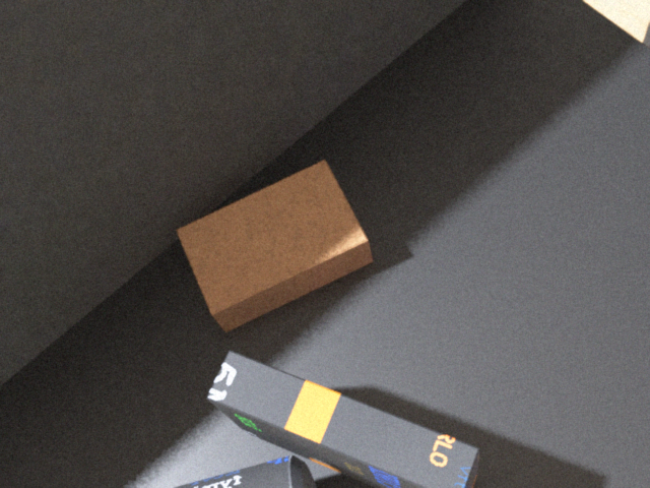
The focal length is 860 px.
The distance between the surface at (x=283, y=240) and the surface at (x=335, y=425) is 12.2 centimetres.
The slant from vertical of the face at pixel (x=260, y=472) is 35 deg.
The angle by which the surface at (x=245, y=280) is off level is 0 deg.
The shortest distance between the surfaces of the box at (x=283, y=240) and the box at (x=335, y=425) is 3.9 centimetres.
